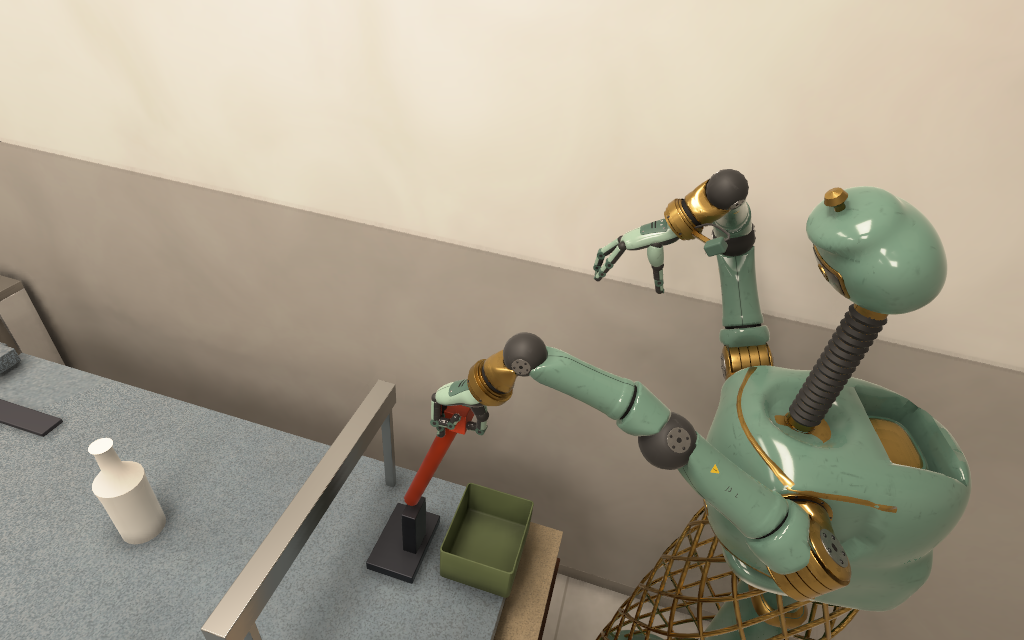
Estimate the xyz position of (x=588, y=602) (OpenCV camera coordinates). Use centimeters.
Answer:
(25.9, 95.6, 189.0)

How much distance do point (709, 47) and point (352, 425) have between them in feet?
2.90

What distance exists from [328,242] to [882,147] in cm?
118.3

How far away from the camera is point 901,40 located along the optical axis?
0.86 metres

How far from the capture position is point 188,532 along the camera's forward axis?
1.09 m

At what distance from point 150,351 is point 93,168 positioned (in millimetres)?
659

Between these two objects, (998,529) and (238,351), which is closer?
(998,529)

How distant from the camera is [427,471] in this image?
92.9 cm

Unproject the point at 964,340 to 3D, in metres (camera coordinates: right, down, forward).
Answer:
(0.889, 0.040, 1.098)

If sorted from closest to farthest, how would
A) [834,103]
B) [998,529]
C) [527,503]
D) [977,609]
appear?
[834,103] < [527,503] < [998,529] < [977,609]

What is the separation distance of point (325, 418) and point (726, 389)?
133.7 cm

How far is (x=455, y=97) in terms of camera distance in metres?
1.10

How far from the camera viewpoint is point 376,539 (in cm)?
111.6

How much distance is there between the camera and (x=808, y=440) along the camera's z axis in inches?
31.03

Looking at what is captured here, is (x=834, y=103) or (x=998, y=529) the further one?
(x=998, y=529)

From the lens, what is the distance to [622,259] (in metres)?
1.20

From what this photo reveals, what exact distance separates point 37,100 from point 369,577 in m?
1.43

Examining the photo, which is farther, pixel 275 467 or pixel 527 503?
pixel 275 467

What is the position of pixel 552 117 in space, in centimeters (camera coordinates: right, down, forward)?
(7.8, -38.9, 107.4)

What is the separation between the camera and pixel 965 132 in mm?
904

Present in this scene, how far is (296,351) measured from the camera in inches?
65.89

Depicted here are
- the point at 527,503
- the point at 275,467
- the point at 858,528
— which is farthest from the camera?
the point at 275,467

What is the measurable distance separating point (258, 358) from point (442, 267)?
0.78 meters
